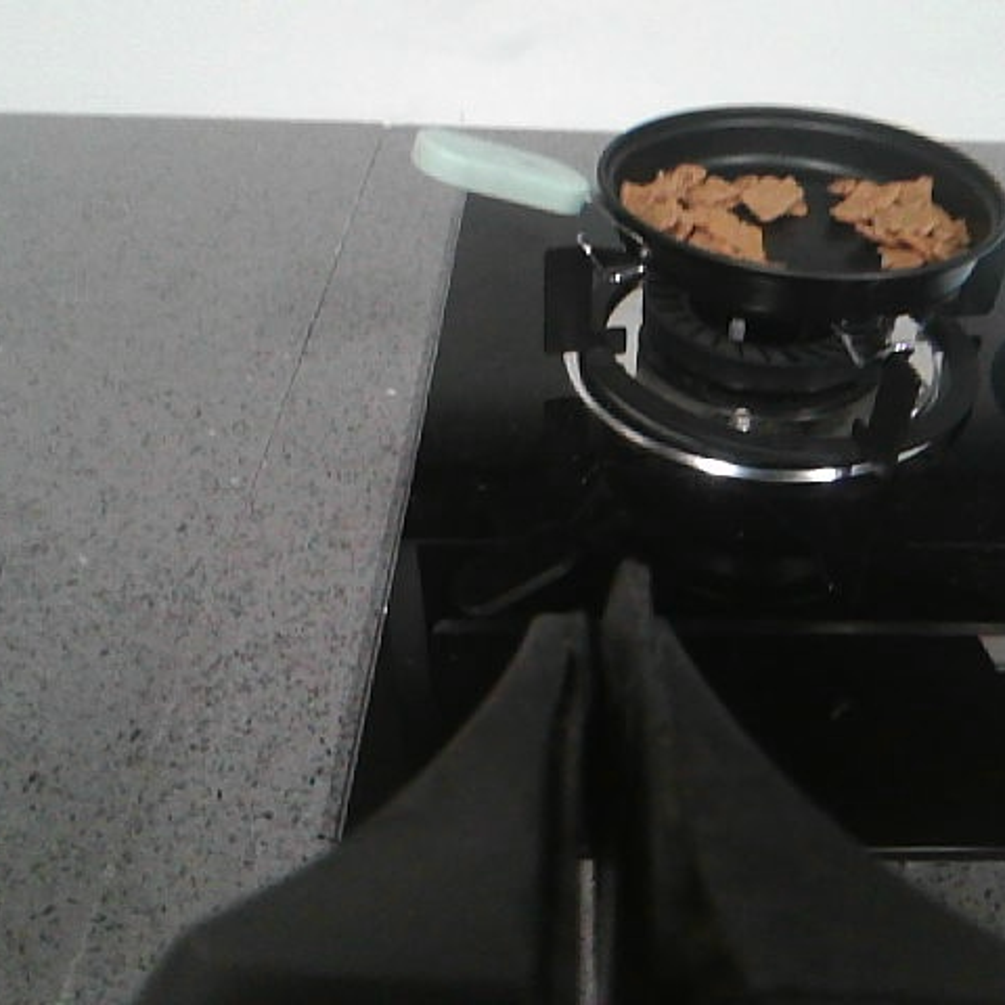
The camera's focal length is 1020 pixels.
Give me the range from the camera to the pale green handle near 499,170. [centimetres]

~35.2 centimetres

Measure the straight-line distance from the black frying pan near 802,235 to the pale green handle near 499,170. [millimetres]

~138 millimetres

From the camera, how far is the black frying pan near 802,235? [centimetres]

~42.4 centimetres

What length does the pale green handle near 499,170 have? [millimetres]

~63 millimetres

